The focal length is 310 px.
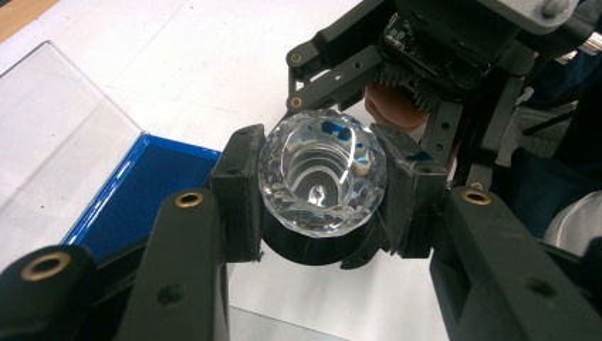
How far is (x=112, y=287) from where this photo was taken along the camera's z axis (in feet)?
0.218

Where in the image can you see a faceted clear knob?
(323,176)

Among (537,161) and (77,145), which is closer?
(77,145)

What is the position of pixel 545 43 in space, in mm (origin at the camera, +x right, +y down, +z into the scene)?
(101, -52, 125)

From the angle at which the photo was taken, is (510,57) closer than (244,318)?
Yes

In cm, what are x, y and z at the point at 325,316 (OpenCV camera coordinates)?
(1.6, 9.0, 18.8)

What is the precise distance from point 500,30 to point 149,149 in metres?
0.231

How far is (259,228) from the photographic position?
0.090m

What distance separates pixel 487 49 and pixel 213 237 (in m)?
0.115

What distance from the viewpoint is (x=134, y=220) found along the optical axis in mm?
205

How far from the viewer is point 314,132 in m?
0.101

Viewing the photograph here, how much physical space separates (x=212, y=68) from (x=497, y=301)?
319 millimetres

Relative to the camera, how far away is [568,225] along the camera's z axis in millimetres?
250

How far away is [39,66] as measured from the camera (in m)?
0.186

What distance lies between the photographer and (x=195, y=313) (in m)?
0.048

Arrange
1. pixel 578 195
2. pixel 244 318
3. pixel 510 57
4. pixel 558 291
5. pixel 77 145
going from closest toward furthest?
pixel 558 291 < pixel 510 57 < pixel 244 318 < pixel 77 145 < pixel 578 195

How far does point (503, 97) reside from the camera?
129mm

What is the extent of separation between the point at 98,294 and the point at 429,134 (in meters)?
0.131
